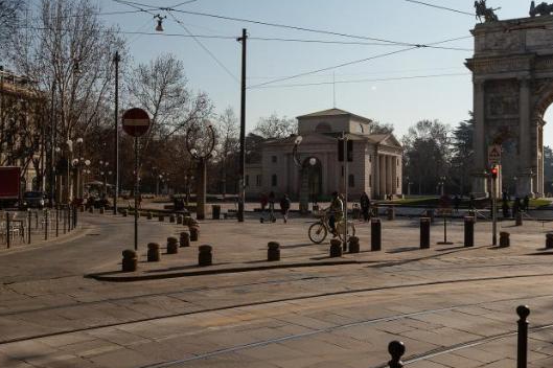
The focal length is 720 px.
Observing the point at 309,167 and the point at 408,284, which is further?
the point at 309,167

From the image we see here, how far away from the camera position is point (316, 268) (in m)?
15.3

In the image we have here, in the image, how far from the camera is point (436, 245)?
2234 centimetres

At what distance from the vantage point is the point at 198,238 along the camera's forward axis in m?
22.6

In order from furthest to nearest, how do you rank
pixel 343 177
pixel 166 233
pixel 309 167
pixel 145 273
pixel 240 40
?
pixel 309 167 → pixel 240 40 → pixel 166 233 → pixel 343 177 → pixel 145 273

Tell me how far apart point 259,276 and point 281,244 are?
8.01 meters

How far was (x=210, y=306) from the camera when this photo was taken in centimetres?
983

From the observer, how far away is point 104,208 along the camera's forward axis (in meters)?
49.5

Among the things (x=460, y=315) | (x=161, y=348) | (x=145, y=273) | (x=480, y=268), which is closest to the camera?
(x=161, y=348)

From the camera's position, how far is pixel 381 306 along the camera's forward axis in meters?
10.2

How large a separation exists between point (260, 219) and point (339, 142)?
58.8ft

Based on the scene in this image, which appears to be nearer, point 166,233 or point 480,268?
point 480,268

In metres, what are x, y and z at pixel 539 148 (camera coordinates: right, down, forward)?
(24.80, -3.38, 69.17)

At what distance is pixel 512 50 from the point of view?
6830 cm

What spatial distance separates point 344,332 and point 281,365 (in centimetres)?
170

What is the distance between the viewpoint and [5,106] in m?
55.7

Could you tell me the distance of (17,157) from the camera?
5867cm

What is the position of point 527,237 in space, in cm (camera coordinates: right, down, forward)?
(934, 198, 2748)

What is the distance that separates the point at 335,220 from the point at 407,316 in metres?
11.5

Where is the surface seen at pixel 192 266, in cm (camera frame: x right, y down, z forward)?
(-165, 160, 1420)

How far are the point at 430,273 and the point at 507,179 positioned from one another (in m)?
62.7

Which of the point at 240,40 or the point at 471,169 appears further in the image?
the point at 471,169

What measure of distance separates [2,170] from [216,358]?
25.3 m
